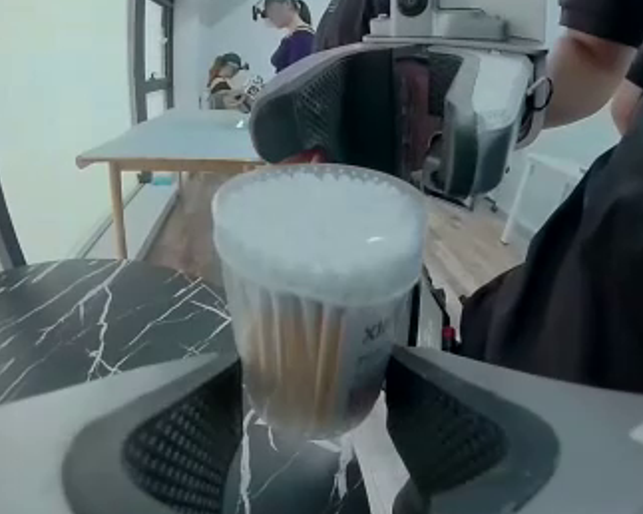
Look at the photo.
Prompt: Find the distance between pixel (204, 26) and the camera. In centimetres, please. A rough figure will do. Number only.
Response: 270

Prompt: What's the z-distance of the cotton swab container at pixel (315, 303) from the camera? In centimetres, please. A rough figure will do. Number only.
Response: 8

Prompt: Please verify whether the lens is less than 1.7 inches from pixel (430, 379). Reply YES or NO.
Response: NO

